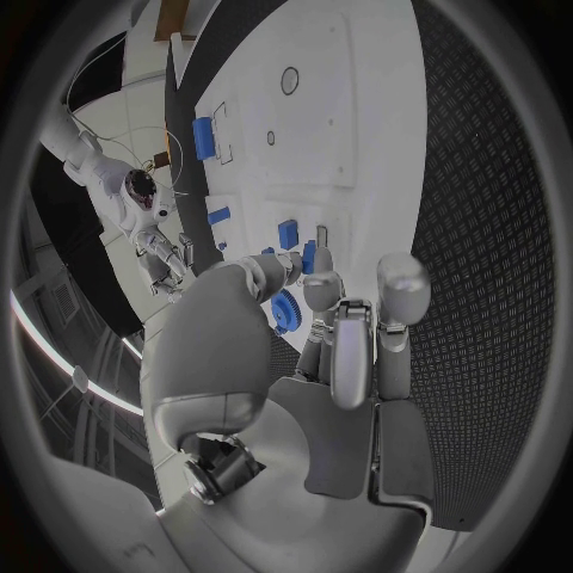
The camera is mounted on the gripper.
Input: Which lies at a shorter distance from the camera: the surface at (321, 184) or the surface at (234, 197)?
A) the surface at (234, 197) B) the surface at (321, 184)
Output: B
Input: Which lies at a shorter distance from the camera: the surface at (303, 221) or the surface at (370, 279)?
A) the surface at (370, 279) B) the surface at (303, 221)
Output: A
Input: Guess how far the surface at (289, 172) is from the lens.
A) 15.4 cm B) 10.5 cm C) 22.6 cm D) 7.2 cm
Output: A
Input: I want to know how far the surface at (277, 108) is from the camera.
A) 23.5 cm B) 6.9 cm C) 12.8 cm
Output: C
Input: Quick one: depth of the surface at (290, 180)?
A) 15.7 cm B) 26.7 cm
Output: A
